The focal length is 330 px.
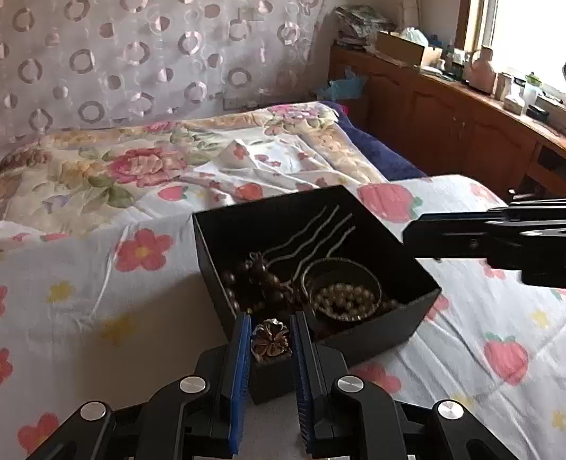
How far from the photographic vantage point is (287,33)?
5.893 feet

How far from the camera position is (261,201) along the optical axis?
0.807 feet

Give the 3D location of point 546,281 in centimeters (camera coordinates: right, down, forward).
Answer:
(8.4, 1.5, 7.8)

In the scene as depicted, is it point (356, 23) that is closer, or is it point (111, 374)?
point (111, 374)

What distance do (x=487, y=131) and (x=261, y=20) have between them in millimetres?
1416

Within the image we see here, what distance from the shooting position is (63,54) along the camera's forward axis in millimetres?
1318

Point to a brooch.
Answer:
(270, 338)

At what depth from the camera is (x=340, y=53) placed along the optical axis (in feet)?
6.305

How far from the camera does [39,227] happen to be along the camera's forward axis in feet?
2.122

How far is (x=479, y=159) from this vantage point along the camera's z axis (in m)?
1.259

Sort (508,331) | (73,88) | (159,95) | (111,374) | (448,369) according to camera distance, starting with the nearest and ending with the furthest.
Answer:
(111,374) < (448,369) < (508,331) < (73,88) < (159,95)

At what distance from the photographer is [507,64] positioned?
1349mm

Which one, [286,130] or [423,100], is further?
[423,100]

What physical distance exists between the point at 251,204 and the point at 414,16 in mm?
2132

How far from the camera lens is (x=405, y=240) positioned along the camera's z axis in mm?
155

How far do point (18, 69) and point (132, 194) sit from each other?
141.7 cm

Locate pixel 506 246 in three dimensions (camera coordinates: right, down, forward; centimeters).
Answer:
(8.5, 0.6, 10.2)

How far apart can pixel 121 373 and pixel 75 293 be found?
0.296 ft
